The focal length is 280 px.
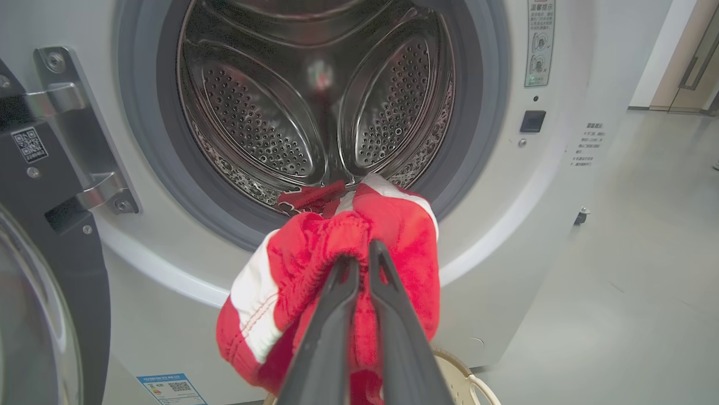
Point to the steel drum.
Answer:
[313, 94]

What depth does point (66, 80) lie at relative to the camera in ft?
0.566

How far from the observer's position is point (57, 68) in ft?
0.545

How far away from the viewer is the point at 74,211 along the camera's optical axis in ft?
0.610

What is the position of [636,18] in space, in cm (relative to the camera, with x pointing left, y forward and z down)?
(-21.1, 19.8, -14.0)

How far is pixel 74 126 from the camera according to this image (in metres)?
0.185

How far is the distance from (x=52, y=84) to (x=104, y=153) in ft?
0.173

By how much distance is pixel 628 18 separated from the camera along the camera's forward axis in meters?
0.198

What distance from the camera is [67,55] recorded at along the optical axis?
165 mm

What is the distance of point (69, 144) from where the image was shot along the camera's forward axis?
0.181 meters

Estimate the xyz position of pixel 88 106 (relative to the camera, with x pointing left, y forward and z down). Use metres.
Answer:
(0.187, 0.184, -0.066)

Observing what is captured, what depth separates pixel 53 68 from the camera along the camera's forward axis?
0.542ft
